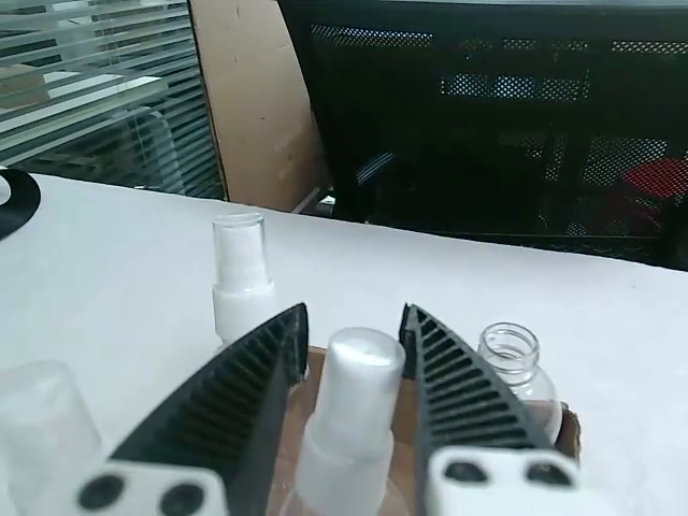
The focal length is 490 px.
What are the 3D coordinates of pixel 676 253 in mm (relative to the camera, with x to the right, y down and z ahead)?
(365, 2, 527)

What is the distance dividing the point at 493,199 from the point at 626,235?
14.7 centimetres

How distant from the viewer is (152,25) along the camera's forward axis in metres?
0.859

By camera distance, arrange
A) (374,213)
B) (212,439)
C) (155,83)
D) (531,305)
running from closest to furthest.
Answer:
(212,439), (531,305), (374,213), (155,83)

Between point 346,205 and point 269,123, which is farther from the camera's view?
point 269,123

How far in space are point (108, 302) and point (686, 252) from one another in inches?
22.49

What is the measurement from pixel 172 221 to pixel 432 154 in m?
0.297

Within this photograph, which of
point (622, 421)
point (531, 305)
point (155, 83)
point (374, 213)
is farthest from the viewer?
point (155, 83)

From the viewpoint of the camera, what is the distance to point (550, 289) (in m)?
0.376

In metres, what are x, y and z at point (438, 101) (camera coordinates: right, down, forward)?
(0.104, -0.156, 0.508)

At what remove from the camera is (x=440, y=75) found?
47.9cm

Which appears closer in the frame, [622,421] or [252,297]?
[252,297]

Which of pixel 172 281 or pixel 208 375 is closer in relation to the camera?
pixel 208 375

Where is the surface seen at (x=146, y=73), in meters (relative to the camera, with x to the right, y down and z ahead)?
(-0.340, -0.315, 0.871)

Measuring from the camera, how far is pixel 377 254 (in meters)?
0.424

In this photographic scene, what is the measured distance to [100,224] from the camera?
514 mm

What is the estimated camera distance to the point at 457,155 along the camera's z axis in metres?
0.554

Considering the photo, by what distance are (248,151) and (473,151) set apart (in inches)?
22.01

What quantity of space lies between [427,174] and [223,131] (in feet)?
1.544

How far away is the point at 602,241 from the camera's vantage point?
0.557 metres

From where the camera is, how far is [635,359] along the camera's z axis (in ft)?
1.033

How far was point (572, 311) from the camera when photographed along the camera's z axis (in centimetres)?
35.5
